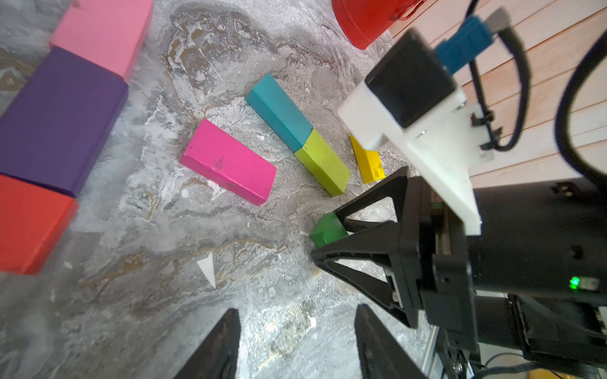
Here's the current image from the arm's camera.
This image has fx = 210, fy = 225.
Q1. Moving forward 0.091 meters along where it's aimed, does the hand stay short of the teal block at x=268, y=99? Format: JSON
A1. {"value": true}

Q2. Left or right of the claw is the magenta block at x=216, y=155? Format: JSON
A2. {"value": "left"}

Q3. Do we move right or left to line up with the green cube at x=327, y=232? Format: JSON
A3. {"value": "right"}

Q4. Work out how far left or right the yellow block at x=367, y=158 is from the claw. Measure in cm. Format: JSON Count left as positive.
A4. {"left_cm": -8}

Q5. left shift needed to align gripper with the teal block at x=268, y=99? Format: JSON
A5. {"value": true}

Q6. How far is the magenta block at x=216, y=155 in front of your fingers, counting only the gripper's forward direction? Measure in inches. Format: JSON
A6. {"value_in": 3}

